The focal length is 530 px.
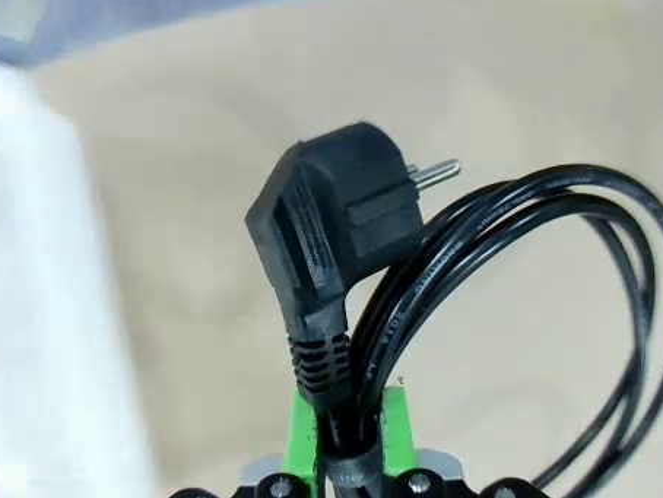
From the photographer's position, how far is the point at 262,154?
13.60 inches

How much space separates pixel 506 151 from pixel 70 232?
305 mm

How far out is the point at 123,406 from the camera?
1.159 ft

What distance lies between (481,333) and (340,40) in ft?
0.73

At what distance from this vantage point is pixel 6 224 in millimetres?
339

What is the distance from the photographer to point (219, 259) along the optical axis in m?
0.35

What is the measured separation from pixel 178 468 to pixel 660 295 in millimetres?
390

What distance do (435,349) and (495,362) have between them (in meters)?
0.04

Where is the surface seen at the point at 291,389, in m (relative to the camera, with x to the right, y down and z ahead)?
(-0.028, 0.097, 0.359)

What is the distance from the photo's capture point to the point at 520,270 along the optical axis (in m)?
0.35

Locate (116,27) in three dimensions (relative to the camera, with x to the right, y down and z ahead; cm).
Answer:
(-56.0, -58.2, 121.9)

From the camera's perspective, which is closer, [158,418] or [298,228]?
[298,228]

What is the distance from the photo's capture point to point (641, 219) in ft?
1.12

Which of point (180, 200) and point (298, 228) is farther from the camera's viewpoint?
point (180, 200)

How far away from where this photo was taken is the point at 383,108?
13.41 inches

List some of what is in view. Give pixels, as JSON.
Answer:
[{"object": "black cable", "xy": [326, 227]}]

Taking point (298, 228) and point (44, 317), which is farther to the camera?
point (44, 317)

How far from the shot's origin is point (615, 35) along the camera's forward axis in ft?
1.08
